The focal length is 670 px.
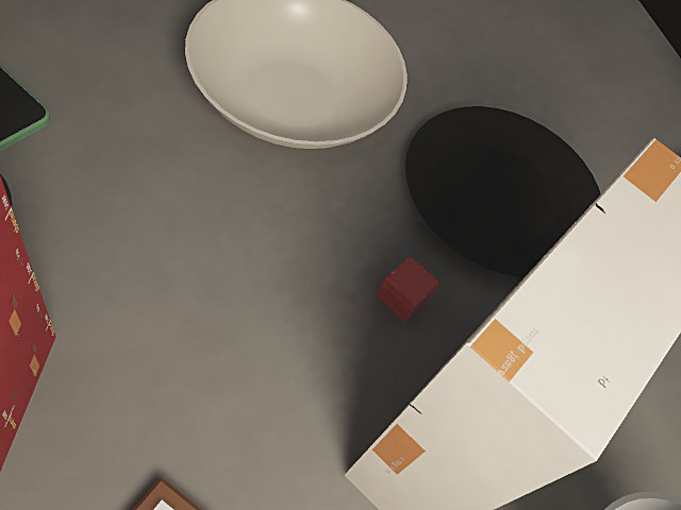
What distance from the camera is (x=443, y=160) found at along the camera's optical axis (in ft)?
1.788

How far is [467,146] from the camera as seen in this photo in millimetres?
562

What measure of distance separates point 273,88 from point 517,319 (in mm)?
363

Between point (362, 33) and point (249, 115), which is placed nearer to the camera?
point (249, 115)

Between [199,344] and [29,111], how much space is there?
0.709 ft

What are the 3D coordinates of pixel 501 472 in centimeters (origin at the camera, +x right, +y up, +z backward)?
(6.6, -8.9, -27.3)

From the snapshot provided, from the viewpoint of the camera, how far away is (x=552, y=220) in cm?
54.1

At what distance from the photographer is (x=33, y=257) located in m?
0.434

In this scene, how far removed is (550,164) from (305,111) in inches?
8.29

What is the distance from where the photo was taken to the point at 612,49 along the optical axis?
2.244ft

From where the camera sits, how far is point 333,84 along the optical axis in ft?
1.860

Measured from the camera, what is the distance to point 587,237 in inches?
10.84

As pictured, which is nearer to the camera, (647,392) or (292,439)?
(292,439)

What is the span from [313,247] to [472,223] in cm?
13.0

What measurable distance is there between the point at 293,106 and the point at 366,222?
119 mm

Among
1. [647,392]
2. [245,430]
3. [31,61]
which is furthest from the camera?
[31,61]

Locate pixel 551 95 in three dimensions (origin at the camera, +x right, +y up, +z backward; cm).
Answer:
(19.7, 15.0, -62.7)

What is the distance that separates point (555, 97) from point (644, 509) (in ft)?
1.328

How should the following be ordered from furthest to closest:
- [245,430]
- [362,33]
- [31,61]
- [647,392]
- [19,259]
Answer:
[362,33] → [31,61] → [647,392] → [245,430] → [19,259]

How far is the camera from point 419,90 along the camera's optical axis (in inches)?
23.30

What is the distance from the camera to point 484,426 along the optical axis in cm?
26.2

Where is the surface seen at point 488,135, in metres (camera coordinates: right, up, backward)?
(0.126, 0.102, -0.569)

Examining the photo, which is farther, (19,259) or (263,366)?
(263,366)
